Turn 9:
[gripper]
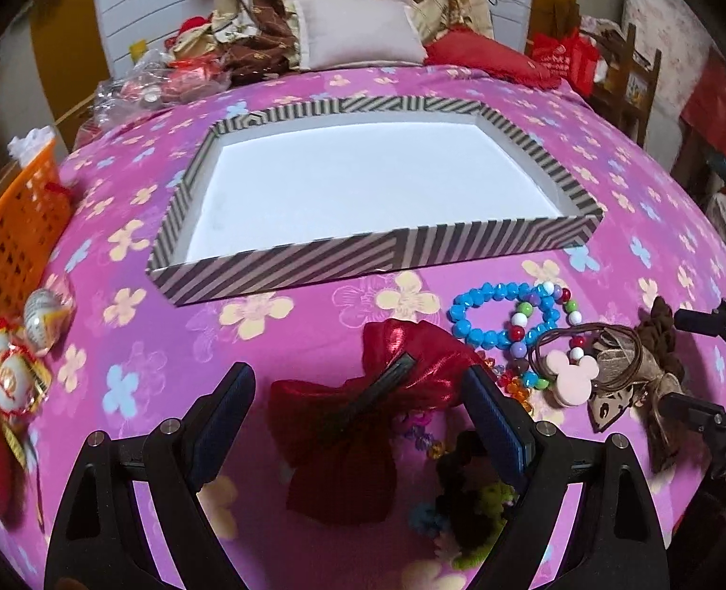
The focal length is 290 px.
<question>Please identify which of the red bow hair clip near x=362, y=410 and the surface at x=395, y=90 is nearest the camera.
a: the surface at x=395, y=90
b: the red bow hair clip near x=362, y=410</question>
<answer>b</answer>
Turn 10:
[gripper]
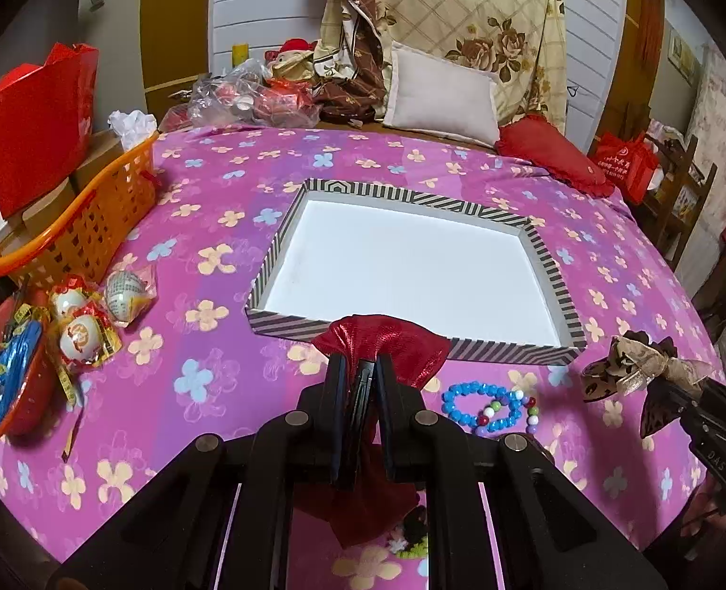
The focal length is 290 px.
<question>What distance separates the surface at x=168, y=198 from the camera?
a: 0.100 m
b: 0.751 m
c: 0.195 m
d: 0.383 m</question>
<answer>d</answer>
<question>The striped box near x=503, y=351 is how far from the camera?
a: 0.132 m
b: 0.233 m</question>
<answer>b</answer>
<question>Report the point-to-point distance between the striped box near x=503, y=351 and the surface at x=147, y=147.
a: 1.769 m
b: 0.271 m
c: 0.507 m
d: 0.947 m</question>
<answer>c</answer>
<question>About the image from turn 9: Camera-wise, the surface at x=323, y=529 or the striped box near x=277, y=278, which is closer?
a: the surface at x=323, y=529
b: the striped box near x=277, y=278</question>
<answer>a</answer>
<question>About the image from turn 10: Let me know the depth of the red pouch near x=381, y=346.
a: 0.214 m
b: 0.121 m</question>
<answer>b</answer>
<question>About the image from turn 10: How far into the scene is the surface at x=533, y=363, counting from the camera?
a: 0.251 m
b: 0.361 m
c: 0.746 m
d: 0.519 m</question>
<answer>a</answer>
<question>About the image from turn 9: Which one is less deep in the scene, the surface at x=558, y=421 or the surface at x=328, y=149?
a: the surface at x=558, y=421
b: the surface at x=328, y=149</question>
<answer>a</answer>
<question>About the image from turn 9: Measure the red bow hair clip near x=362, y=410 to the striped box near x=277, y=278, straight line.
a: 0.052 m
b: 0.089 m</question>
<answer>b</answer>
